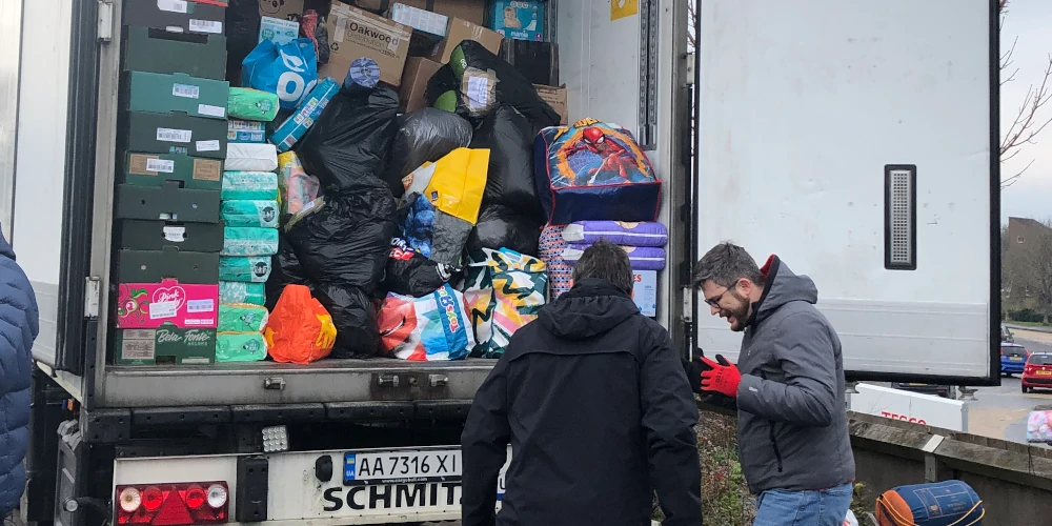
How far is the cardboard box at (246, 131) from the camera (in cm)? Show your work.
Edges: (227, 130), (266, 132)
Actual size ≈ 15.5 cm
Size in the image = √((266 - 227)² + (132 - 130)²) = 39 px
Focal length ≈ 1010 px
Depth = focal length · actual size / size in the image = 1010 · 15.5 / 39 = 401.4 cm
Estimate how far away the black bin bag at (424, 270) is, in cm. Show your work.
Edges: (392, 239), (458, 272)
Actual size ≈ 31.7 cm
Size in the image = √((458 - 392)² + (272 - 239)²) = 74 px
Depth = focal length · actual size / size in the image = 1010 · 31.7 / 74 = 432.7 cm
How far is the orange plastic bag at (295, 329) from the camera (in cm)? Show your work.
Edges: (299, 284), (299, 364)
Actual size ≈ 31.0 cm
Size in the image = 364 - 284 = 80 px
Depth = focal length · actual size / size in the image = 1010 · 31.0 / 80 = 391.4 cm
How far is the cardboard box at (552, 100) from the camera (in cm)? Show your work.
Edges: (538, 84), (566, 125)
Actual size ≈ 24.0 cm
Size in the image = √((566 - 538)² + (125 - 84)²) = 50 px
Depth = focal length · actual size / size in the image = 1010 · 24.0 / 50 = 484.8 cm
